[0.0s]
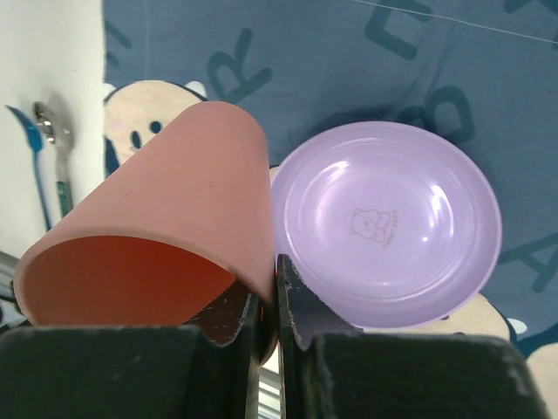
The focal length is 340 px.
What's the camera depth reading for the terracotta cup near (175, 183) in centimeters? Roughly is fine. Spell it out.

eleven centimetres

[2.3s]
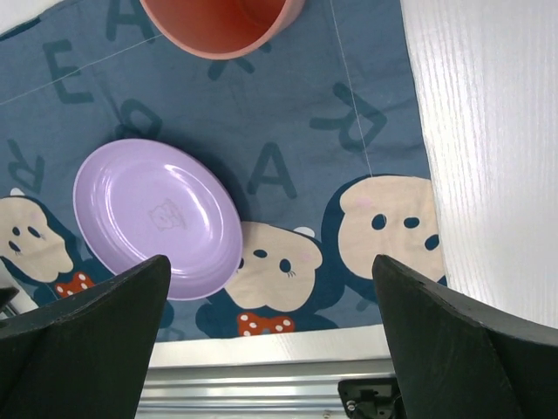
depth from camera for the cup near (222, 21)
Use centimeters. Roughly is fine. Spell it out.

twenty-four centimetres

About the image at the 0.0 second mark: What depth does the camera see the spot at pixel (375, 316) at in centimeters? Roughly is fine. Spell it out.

thirty-three centimetres

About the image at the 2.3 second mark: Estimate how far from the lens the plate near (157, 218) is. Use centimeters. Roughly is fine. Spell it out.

thirty-nine centimetres

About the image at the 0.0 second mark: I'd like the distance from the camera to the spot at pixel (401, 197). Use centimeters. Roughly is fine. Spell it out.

twenty-nine centimetres

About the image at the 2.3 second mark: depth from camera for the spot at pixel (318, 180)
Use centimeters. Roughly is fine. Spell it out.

thirty-three centimetres

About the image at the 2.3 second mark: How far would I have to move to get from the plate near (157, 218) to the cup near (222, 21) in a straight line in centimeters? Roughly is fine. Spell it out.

twenty-three centimetres

